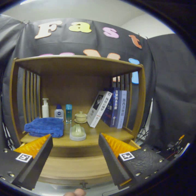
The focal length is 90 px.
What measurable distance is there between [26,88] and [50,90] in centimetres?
22.6

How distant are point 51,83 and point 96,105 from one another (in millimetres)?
356

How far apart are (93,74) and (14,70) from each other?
0.483 meters

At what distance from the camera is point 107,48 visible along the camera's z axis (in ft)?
2.395

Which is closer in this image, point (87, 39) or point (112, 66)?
point (112, 66)

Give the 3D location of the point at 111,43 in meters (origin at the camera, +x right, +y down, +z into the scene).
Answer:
(0.178, -0.634, 0.744)

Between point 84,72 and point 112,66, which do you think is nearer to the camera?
point 112,66

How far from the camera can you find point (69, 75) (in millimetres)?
597

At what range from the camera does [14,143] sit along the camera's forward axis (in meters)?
0.432

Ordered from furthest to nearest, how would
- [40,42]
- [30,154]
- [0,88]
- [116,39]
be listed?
[116,39], [40,42], [0,88], [30,154]

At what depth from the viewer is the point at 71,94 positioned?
609mm

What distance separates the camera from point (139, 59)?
866 millimetres

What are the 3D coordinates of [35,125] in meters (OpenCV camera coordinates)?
(-0.261, 0.136, 0.295)

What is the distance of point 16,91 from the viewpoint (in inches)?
9.23

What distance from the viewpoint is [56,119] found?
1.369ft

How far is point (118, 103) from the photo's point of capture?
513 mm

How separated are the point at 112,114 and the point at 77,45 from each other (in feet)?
2.280
